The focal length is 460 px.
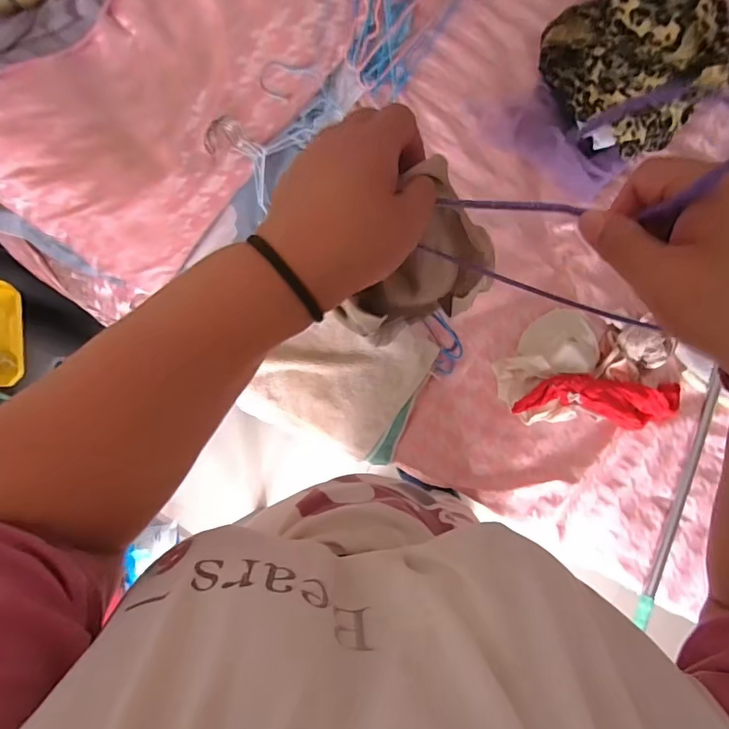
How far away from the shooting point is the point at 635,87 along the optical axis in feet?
2.467

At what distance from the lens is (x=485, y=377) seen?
84.5 cm

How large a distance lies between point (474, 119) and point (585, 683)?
0.901 metres

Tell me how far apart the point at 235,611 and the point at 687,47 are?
95.5 cm

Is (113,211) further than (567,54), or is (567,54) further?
(113,211)

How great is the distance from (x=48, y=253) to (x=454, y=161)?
0.762 m

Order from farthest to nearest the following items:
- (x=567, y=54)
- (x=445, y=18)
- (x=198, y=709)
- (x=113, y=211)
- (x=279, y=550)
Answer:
1. (x=445, y=18)
2. (x=113, y=211)
3. (x=567, y=54)
4. (x=279, y=550)
5. (x=198, y=709)

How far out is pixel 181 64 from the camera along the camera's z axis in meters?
0.837

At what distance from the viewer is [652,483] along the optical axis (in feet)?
2.555

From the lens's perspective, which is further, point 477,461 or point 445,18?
point 445,18

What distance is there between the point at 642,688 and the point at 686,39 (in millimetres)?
902

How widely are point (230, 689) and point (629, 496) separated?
826 mm

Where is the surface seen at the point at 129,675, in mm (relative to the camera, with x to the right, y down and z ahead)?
(-86, 117, 169)

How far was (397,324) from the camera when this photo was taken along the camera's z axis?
1.907 feet

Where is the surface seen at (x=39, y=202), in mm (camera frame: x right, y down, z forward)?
(-495, -239, 825)

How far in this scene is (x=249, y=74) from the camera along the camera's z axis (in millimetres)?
862

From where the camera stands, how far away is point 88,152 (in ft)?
2.741

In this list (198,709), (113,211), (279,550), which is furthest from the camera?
(113,211)

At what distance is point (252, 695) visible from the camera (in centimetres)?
16.9

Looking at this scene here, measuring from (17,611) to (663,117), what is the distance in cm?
100.0

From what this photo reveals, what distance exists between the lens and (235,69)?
2.809ft

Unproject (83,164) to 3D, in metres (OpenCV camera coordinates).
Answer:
(-0.430, -0.301, 0.833)

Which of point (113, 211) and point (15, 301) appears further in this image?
point (15, 301)
